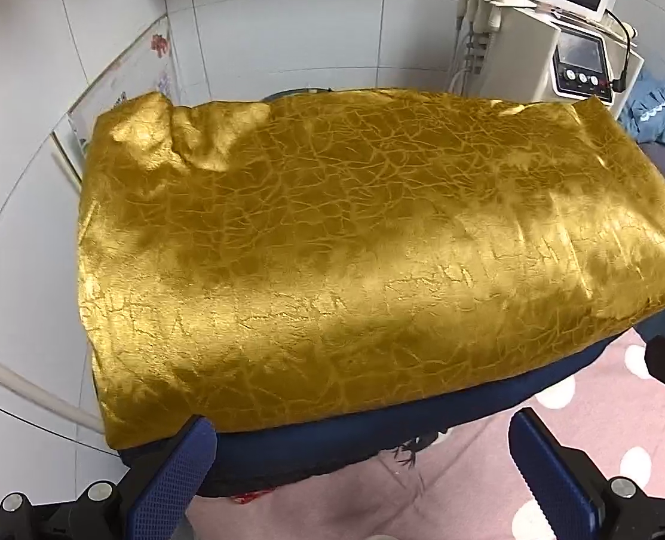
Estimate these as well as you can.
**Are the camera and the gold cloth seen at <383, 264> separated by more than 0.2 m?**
No

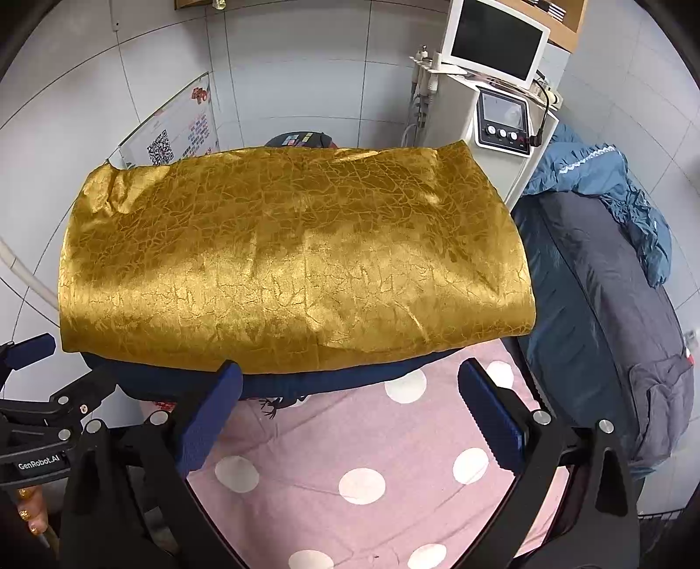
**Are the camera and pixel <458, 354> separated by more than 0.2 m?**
Yes

